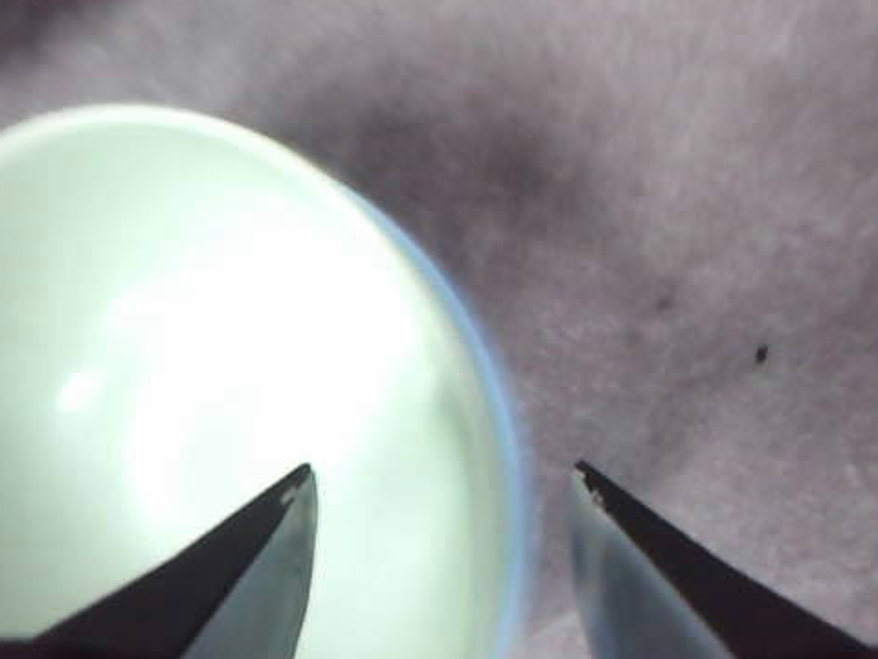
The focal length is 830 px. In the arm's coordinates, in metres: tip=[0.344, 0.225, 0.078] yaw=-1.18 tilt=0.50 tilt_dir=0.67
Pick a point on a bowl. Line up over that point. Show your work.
Bowl: at (129, 314)
Spot straight below the gripper: (462, 473)
Gap right in the picture: about -0.081 m
Gap up in the picture: about 0.034 m
Picture right, in the arm's axes = (cos(yaw), sin(yaw)) = (cos(-1.18), sin(-1.18)) = (0.381, -0.925)
Picture up, in the arm's axes = (-sin(yaw), cos(yaw)) = (0.925, 0.381)
Move = gap right * picture right + gap up * picture up = -0.081 * (0.381, -0.925) + 0.034 * (0.925, 0.381) = (0.001, 0.088) m
Goal = tip + move = (0.344, 0.225) + (0.001, 0.088) = (0.345, 0.313) m
Distance to move = sqrt(0.001^2 + 0.088^2) = 0.088 m
Lined up to begin with (within 0.02 m)? 0.088 >= 0.02, so no
